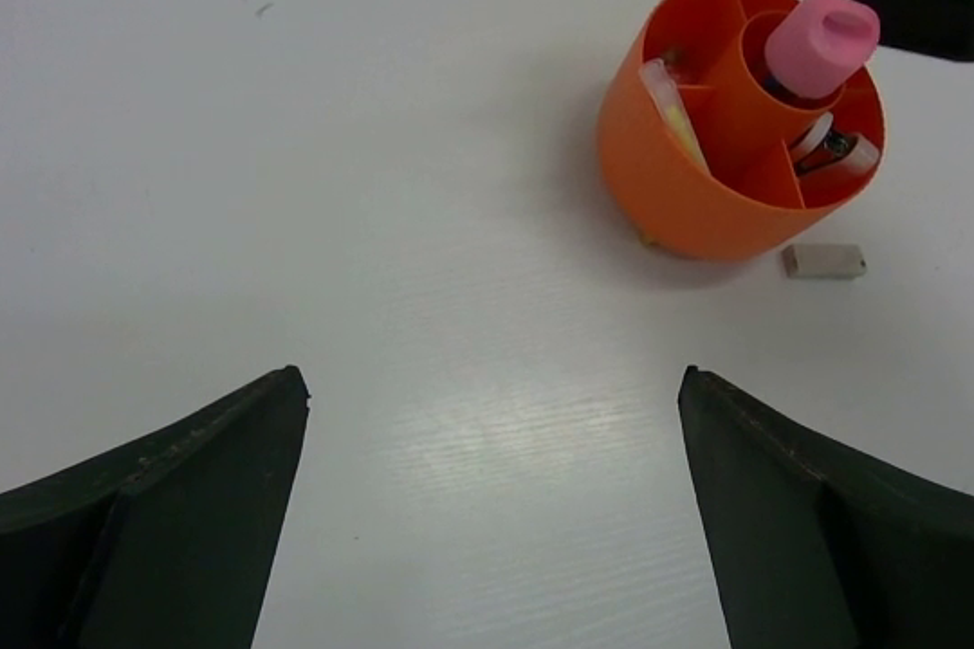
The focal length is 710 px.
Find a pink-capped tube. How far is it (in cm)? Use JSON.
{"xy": [819, 40], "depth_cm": 31.8}
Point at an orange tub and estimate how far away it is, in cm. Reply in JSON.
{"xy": [679, 188], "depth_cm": 36.5}
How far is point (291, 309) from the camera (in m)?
0.367
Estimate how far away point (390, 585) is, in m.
0.335
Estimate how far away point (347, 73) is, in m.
0.420
